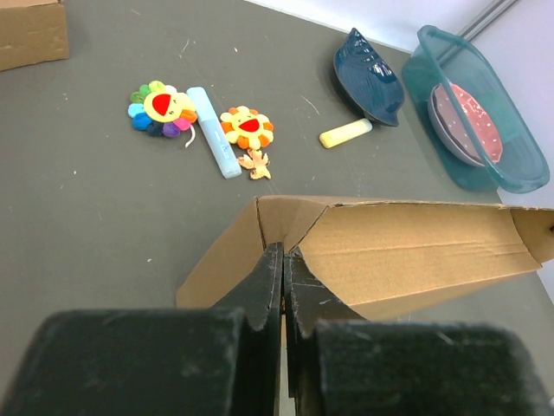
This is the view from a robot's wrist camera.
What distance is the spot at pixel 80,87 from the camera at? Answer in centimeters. 34.7 centimeters
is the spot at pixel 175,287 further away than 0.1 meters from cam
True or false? True
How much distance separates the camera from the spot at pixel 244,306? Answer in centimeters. 8.1 centimeters
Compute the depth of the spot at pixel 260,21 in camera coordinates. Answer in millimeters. 545 millimeters
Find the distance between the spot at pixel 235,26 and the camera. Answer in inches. 20.0 inches
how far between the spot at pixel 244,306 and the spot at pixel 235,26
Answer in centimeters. 52.6 centimeters
